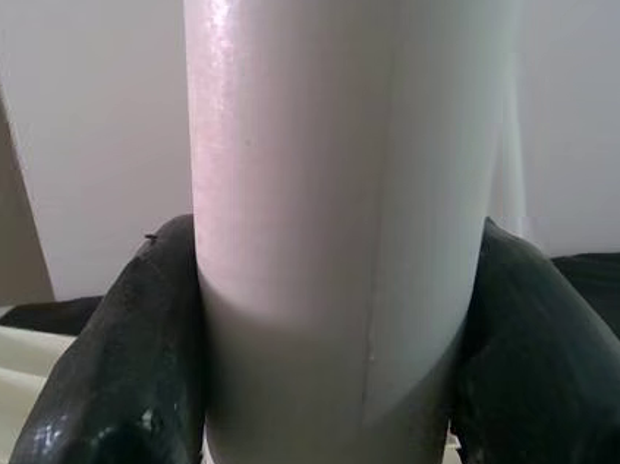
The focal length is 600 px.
estimated 3D distance, the surface at [159, 283] to the white leg at [343, 163] (millimeters) = 28
the white leg at [343, 163] depth from viewpoint (millimeters) = 59
depth to the surface at [416, 234] (millimeters) = 62
3D dist the surface at [415, 296] to the surface at [487, 125] (millimeters) = 20
direct distance the surface at [324, 150]–the surface at [241, 253] (millimeters) = 15
distance from camera to the surface at [324, 150] (millimeters) = 59
